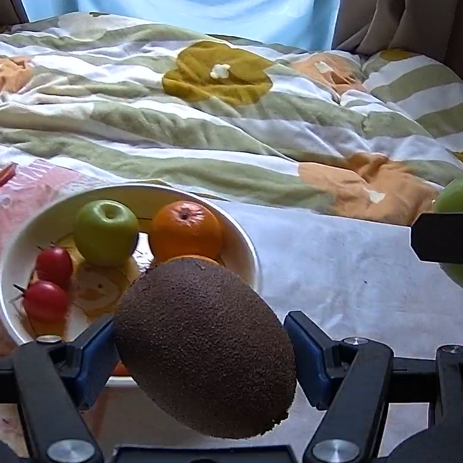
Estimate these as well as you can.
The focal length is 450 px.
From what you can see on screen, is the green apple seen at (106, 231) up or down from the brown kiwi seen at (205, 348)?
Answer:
up
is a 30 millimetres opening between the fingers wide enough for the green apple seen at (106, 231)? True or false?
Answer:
false
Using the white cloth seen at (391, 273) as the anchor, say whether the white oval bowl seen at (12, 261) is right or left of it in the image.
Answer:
left
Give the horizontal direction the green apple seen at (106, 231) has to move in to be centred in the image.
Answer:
right
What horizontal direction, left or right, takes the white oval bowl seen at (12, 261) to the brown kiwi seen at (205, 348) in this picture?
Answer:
right
